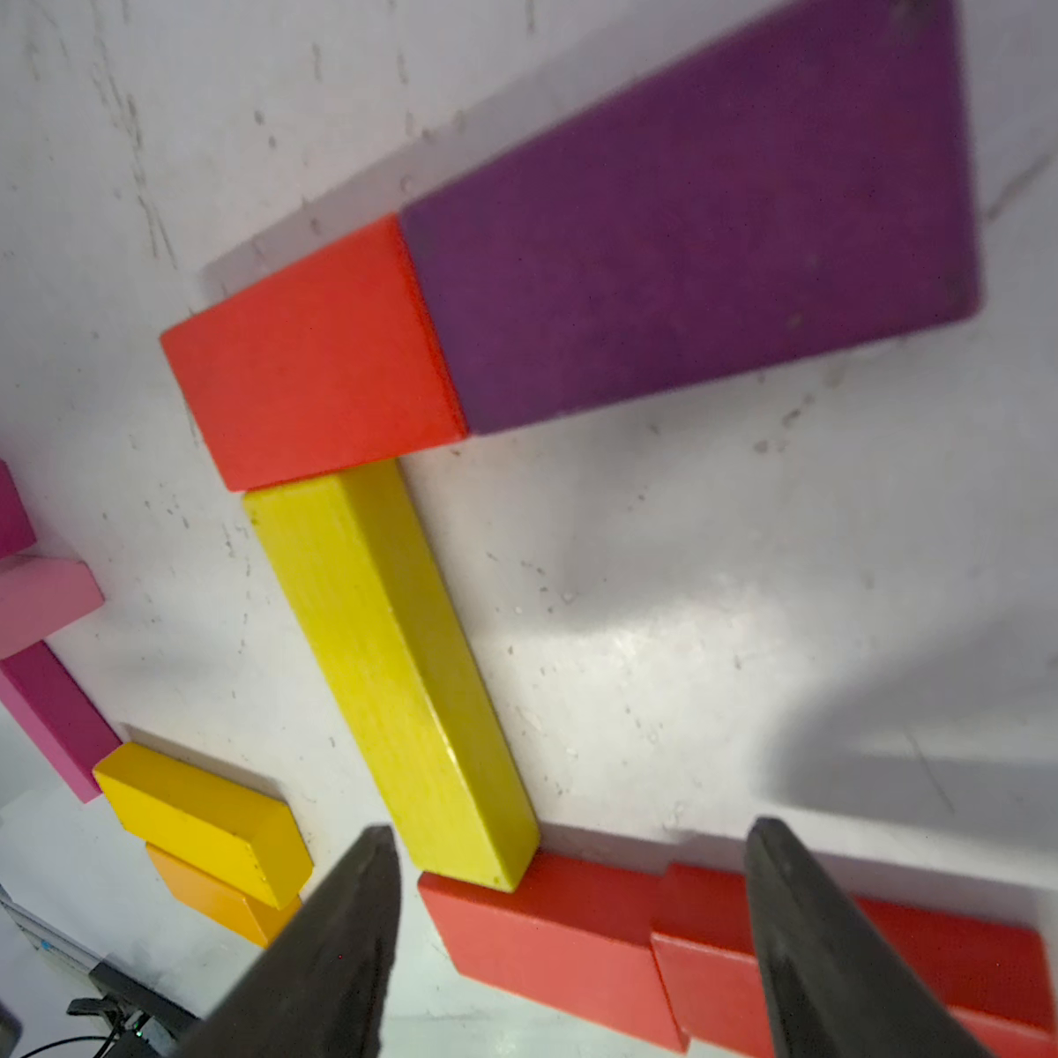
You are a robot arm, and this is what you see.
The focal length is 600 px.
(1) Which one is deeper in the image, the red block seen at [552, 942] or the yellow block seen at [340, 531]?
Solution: That would be the red block.
